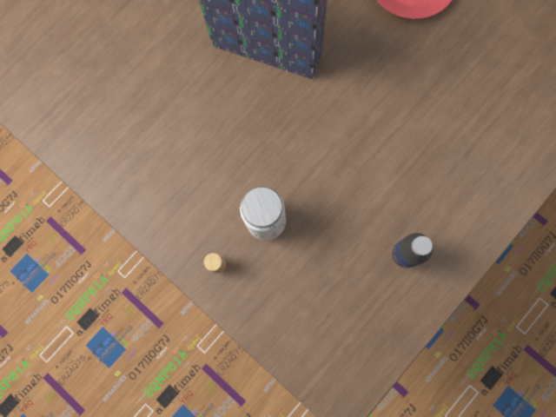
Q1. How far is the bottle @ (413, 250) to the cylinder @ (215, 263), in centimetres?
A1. Straight line: 33.3 cm.

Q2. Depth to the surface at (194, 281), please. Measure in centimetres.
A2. Roughly 101.7 cm from the viewpoint.

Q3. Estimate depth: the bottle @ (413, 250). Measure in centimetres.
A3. Close to 89.6 cm.

